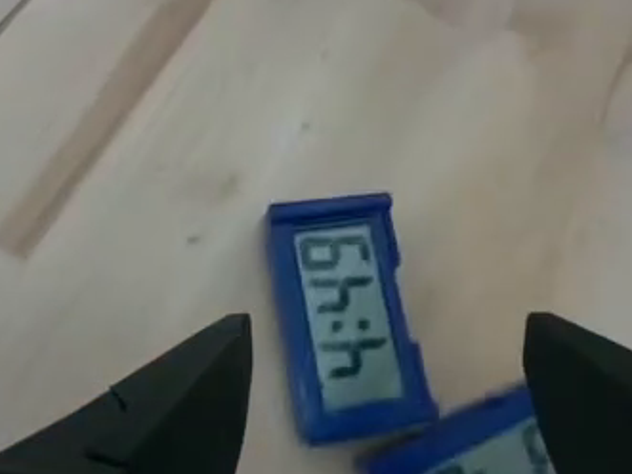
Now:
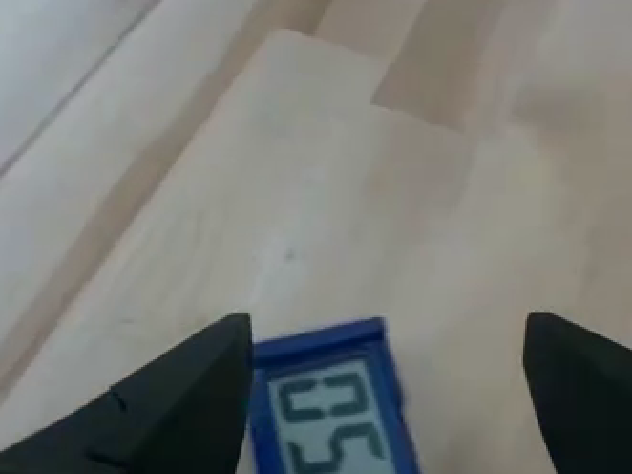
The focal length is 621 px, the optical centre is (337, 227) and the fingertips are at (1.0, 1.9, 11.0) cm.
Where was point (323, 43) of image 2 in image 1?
out of view
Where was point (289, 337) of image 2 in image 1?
[309, 200]
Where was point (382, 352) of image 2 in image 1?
[385, 220]
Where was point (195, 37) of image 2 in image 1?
out of view
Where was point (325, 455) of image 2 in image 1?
[335, 298]
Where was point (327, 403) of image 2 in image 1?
[338, 258]
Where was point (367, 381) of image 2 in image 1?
[371, 243]
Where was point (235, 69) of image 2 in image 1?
out of view
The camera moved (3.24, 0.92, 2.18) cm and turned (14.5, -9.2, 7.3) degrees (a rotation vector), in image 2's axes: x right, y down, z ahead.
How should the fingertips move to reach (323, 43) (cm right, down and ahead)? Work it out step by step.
Same point in image 1: out of view, so can't triangulate
Depth ≈ 21.2 cm
Right of the camera = (x − centre x) × depth ÷ focal length = (323 − 337) × 21.2 ÷ 621 = -0.5 cm
Down from the camera = (y − centre y) × depth ÷ focal length = (43 − 227) × 21.2 ÷ 621 = -6.3 cm
Offset = (right, down, depth) − fingertips = (-0.5, -6.3, 21.2) − (1.0, 1.9, 11.0) = (-1.5, -8.2, 10.2) cm
Between the fingers? no
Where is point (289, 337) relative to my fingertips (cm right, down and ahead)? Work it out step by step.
Same point in image 1: (309, 200)
Lens distortion: small
With the camera's turn undone = (309, 200) rotated by (-14.5, 9.2, -7.3) degrees = (417, 357)
Parallax in x = 417 − 289 = 128 px
Pixels from centre = 417 − 337 = 80 px
Depth = (focal length × move right − pixels from centre × move ahead) ÷ parallax = (621 × 3.24 − 80 × 2.18) ÷ 128 = (2012.04 − 174.4) ÷ 128 = 1837.64 ÷ 128 = 14.4 cm
Right of the camera = (x − centre x) × depth ÷ focal length = (289 − 337) × 14.4 ÷ 621 = -1.1 cm
Down from the camera = (y − centre y) × depth ÷ focal length = (337 − 227) × 14.4 ÷ 621 = 2.6 cm
Offset = (right, down, depth) − fingertips = (-1.1, 2.6, 14.4) − (1.0, 1.9, 11.0) = (-2.1, 0.7, 3.4) cm
Between the fingers? no
